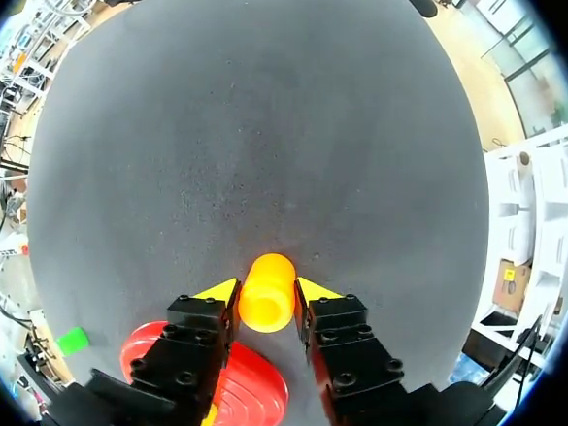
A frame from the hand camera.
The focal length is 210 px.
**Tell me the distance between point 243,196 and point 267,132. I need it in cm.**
Straight-line distance, point 243,196 to point 267,132: 4.7 centimeters.

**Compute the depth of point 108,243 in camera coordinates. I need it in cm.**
The depth of point 108,243 is 13.3 centimeters.

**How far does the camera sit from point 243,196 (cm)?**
In camera coordinates, point 243,196 has a depth of 13.2 centimeters.

